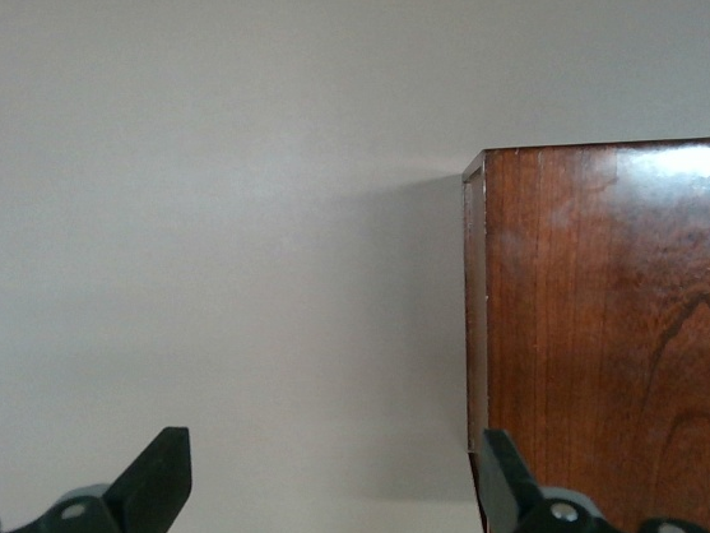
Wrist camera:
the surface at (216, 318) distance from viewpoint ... 641 millimetres.
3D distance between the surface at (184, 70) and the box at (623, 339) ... 568 millimetres.
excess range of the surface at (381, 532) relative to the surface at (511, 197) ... 264 millimetres.
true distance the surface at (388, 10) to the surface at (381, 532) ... 645 millimetres.
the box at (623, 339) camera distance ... 368 millimetres.
